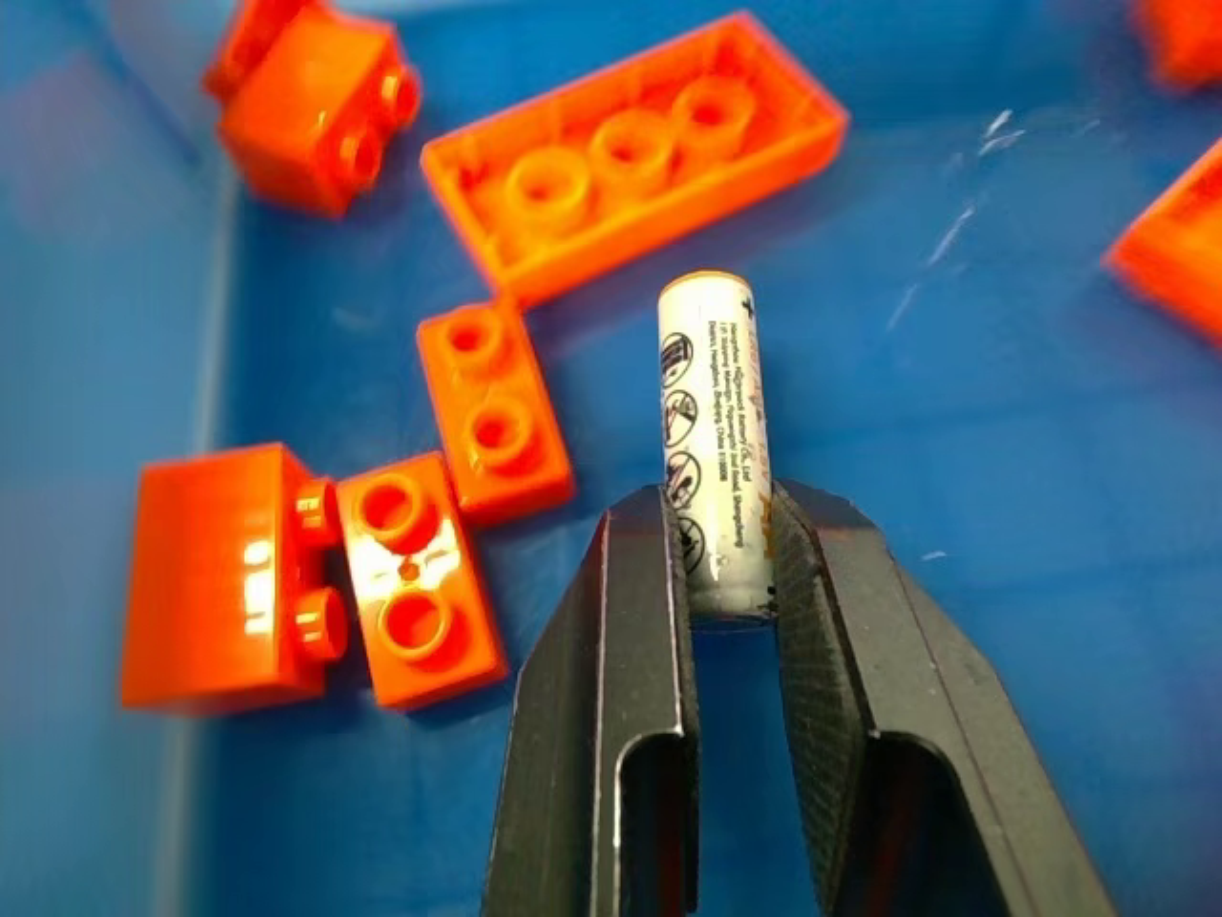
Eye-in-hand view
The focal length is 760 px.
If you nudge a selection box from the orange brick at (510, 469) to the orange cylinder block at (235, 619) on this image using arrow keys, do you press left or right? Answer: left
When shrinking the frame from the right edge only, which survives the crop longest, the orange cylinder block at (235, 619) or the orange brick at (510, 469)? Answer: the orange cylinder block
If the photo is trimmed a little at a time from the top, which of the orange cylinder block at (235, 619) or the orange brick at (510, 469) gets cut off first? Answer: the orange brick
